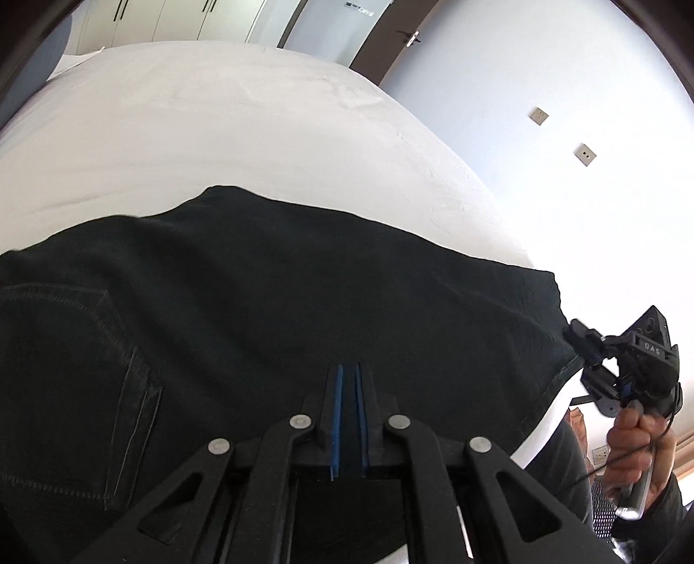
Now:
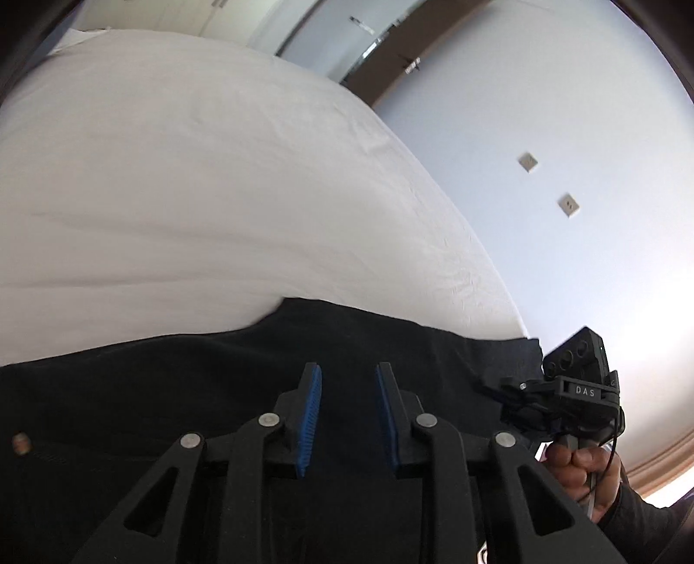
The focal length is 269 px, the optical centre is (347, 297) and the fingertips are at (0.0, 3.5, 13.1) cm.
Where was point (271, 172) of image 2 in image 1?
[242, 122]
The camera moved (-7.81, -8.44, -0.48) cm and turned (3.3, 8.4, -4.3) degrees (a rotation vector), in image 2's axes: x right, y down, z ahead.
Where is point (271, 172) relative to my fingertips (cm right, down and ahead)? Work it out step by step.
In image 1: (242, 122)
Lens distortion: too large to triangulate
Depth by eye ≈ 27.4 cm
Right of the camera ≈ -8.6 cm
Down from the camera ≈ -14.2 cm
From the fingertips = (right, down, depth) − fingertips = (-8.6, -14.2, 27.4) − (0.0, 3.5, 13.1) = (-8.6, -17.7, 14.3) cm
Would the fingertips close on that exact spot? no
